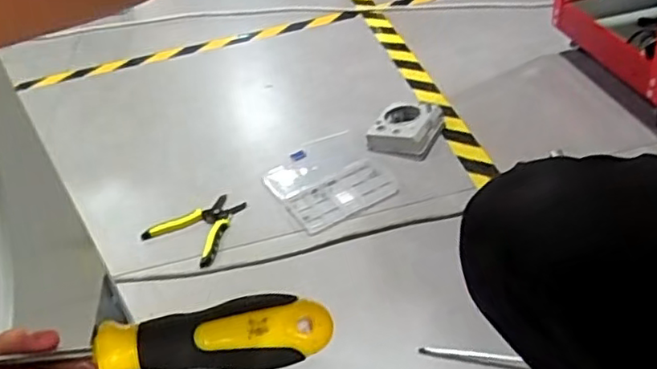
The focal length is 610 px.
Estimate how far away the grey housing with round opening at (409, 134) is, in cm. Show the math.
Opposite edges: (367, 130), (441, 130)
Real span ~ 13.5 cm
Apparent span = 441 - 367 = 74 px
Depth = focal length * real span / apparent span = 610 * 13.5 / 74 = 111.3 cm
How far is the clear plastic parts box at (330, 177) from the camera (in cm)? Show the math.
Opposite edges: (288, 211), (381, 165)
Real span ~ 18.1 cm
Apparent span = sqrt((381 - 288)**2 + (211 - 165)**2) = 104 px
Depth = focal length * real span / apparent span = 610 * 18.1 / 104 = 106.2 cm
